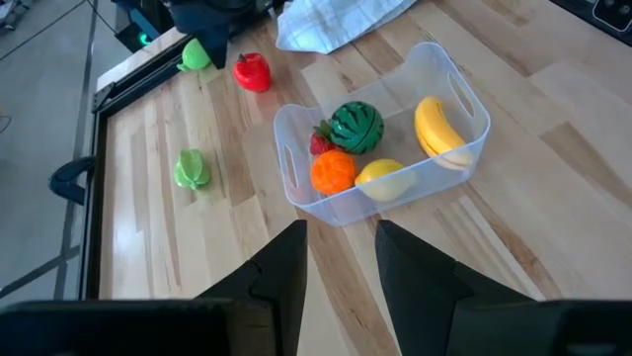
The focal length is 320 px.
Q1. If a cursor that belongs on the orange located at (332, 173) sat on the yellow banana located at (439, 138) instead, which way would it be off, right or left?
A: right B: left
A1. A

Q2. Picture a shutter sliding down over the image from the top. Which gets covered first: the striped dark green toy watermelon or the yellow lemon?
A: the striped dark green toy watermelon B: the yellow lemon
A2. A

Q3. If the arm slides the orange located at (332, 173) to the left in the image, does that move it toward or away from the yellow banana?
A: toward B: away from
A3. B

